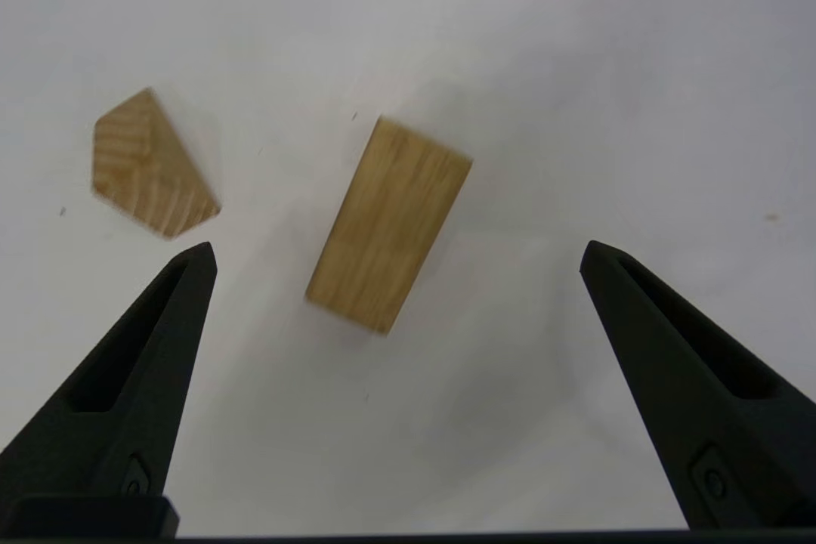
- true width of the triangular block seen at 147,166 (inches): 1.2
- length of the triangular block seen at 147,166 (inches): 1.8
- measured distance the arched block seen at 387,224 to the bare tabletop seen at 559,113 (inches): 2.7
